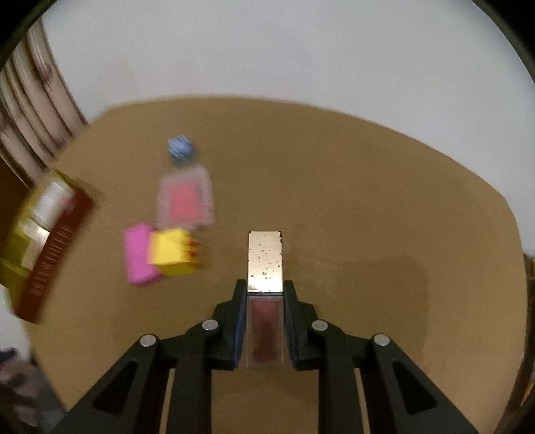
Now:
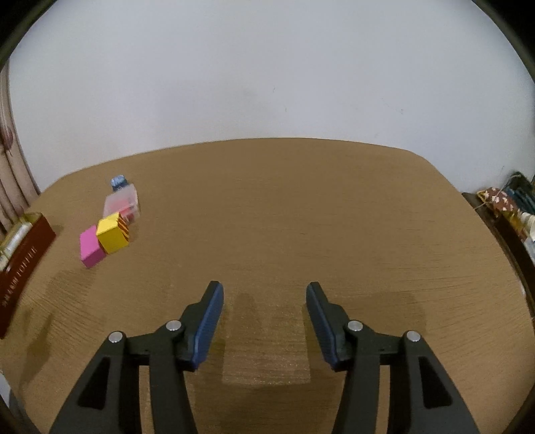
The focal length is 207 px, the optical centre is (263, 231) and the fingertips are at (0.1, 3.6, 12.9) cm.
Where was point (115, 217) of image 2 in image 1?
[182, 239]
